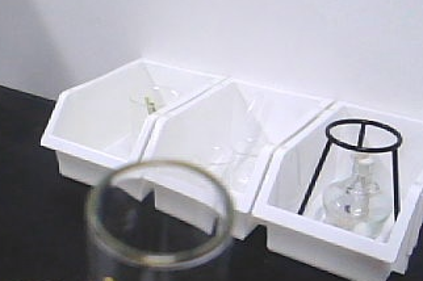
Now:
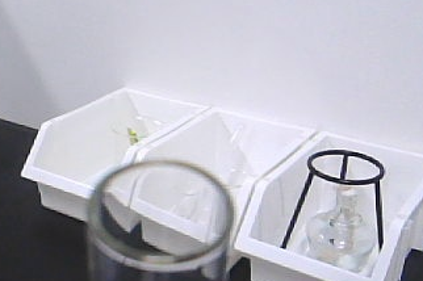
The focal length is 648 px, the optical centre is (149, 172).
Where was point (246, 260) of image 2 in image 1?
[263, 228]
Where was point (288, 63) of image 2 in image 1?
[306, 33]
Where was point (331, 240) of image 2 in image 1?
[347, 208]
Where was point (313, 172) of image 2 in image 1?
[331, 140]
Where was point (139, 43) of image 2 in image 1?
[157, 14]
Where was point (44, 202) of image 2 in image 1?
[62, 171]
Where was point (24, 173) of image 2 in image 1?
[43, 142]
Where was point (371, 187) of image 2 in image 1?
[388, 155]
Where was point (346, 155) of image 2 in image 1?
[363, 124]
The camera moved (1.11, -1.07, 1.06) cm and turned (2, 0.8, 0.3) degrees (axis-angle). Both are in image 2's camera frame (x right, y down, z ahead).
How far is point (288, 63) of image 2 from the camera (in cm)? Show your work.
Same point in image 1: (306, 33)
Lens distortion: small
Without the rotation = (306, 33) rotated by (-2, -0.8, -0.3) degrees = (295, 56)
Parallax in x = 295 − 288 = 7 px, too small to triangulate
Depth by eye ≈ 83.1 cm
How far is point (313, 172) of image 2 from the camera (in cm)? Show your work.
Same point in image 1: (331, 140)
Lens distortion: small
Without the rotation = (331, 140) rotated by (-2, -0.8, -0.3) degrees = (321, 162)
Parallax in y = 162 − 172 = -10 px
Pixels from centre = 162 − 172 = -10 px
Depth = (focal length × move down − pixels from centre × move ahead) ÷ parallax = (648 × (-1.07) − (-10) × 1.06) ÷ (-10) = (-693.36 − (-10.6)) ÷ (-10) = -682.76 ÷ (-10) = 68.3 cm
